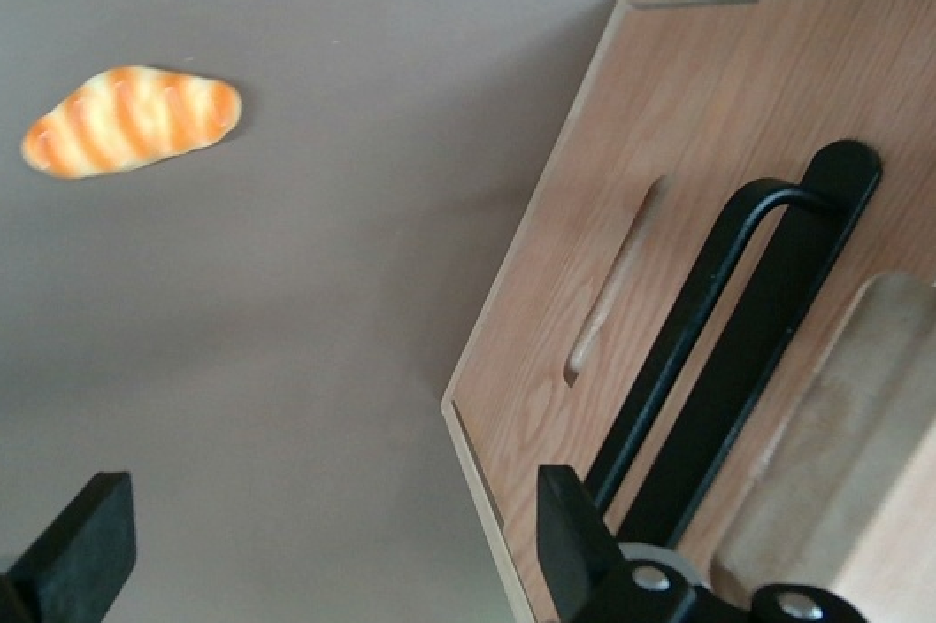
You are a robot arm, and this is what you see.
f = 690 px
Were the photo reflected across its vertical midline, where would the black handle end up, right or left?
left
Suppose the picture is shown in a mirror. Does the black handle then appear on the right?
no
